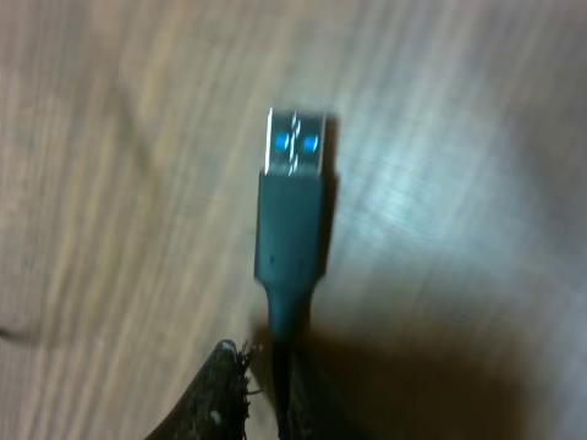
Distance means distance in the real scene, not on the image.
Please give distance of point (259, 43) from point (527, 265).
My estimate is 0.076 meters.
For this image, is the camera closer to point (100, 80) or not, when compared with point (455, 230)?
nope
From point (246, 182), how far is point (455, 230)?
Best guess: 0.050 meters.
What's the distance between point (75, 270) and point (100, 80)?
Estimated: 0.064 meters.
